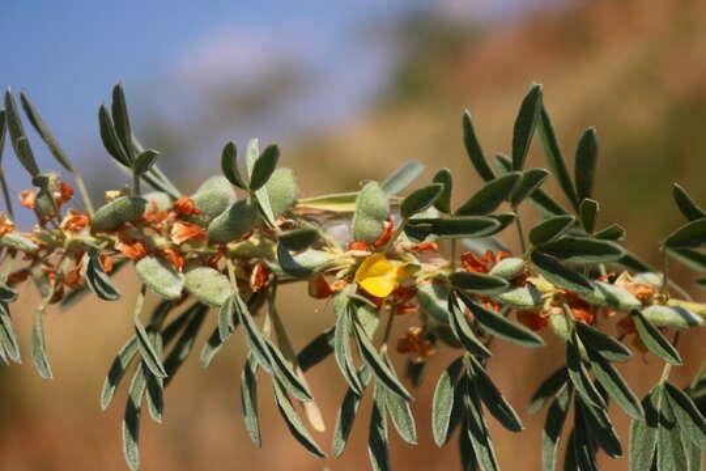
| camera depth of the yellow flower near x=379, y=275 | 17.1 cm. |
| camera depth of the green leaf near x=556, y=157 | 19.3 cm. |
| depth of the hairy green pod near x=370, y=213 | 17.1 cm. |
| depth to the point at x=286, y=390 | 16.8 cm. |
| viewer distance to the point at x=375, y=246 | 17.8 cm. |
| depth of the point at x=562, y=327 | 17.2 cm. |
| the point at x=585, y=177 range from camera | 18.2 cm. |
